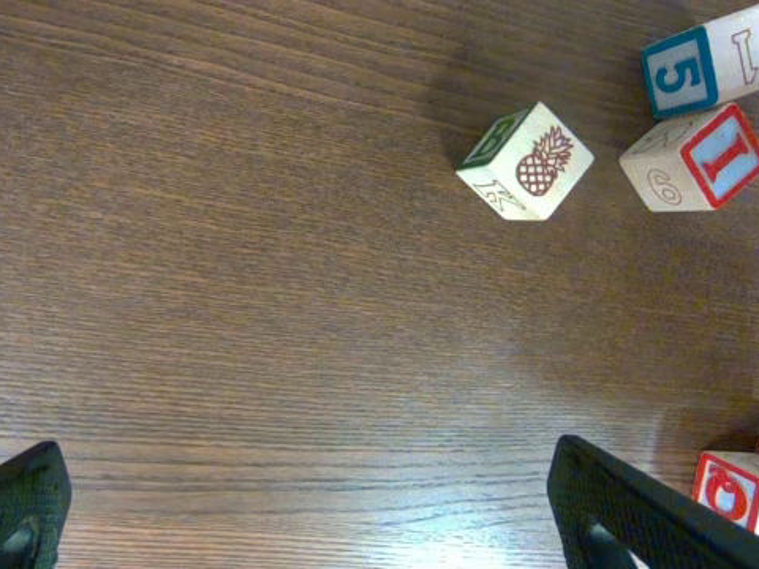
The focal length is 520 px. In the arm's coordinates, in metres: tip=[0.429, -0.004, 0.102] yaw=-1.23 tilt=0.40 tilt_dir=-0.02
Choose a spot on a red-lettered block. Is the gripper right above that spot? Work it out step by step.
Red-lettered block: pixel (748, 489)
Going straight down, the gripper lands at: (269, 345)
Gap right in the image ≈ 0.207 m
Gap up in the image ≈ -0.064 m
Image right, in the arm's axes = (cos(yaw), sin(yaw)) = (cos(-1.23), sin(-1.23)) = (0.334, -0.942)
Image up, in the arm's axes = (-sin(yaw), cos(yaw)) = (0.942, 0.334)
Move = gap right * image right + gap up * image up = 0.207 * (0.334, -0.942) + (-0.064) * (0.942, 0.334) = (0.009, -0.216) m
New position = tip + move = (0.429, -0.004) + (0.009, -0.216) = (0.438, -0.220) m
Distance to move = sqrt(0.009^2 + (-0.216)^2) = 0.216 m
Lined up (within 0.02 m)? 0.216 >= 0.02, so no
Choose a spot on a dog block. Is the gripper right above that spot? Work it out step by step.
Dog block: pixel (696, 158)
Going straight down, the gripper lands at: (269, 345)
Gap right in the image ≈ 0.159 m
Gap up in the image ≈ 0.074 m
Image right, in the arm's axes = (cos(yaw), sin(yaw)) = (cos(-1.23), sin(-1.23)) = (0.334, -0.942)
Image up, in the arm's axes = (-sin(yaw), cos(yaw)) = (0.942, 0.334)
Move = gap right * image right + gap up * image up = 0.159 * (0.334, -0.942) + 0.074 * (0.942, 0.334) = (0.123, -0.125) m
New position = tip + move = (0.429, -0.004) + (0.123, -0.125) = (0.552, -0.129) m
Distance to move = sqrt(0.123^2 + (-0.125)^2) = 0.175 m
Lined up (within 0.02 m)? 0.175 >= 0.02, so no
